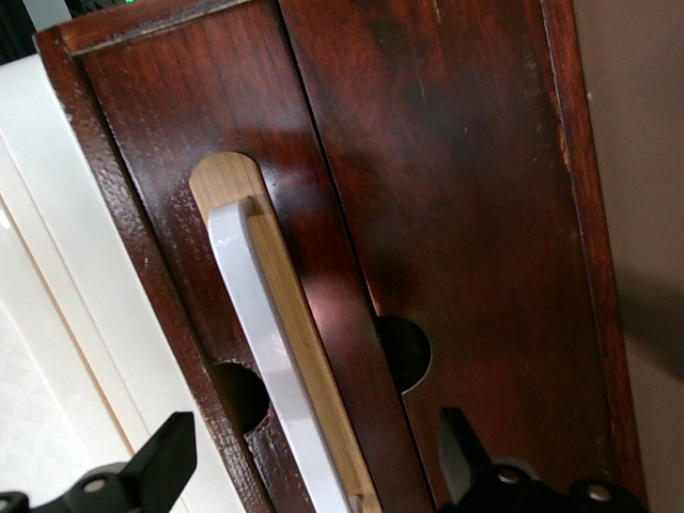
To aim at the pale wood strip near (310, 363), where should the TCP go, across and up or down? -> 0.3 centimetres left and 0.4 centimetres up
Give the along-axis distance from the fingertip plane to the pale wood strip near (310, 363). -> 2.1 centimetres
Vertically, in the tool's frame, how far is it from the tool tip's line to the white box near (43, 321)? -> 2.2 centimetres up
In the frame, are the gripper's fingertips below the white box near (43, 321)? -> yes
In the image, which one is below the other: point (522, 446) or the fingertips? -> point (522, 446)
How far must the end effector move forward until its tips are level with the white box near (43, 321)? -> 2.7 centimetres
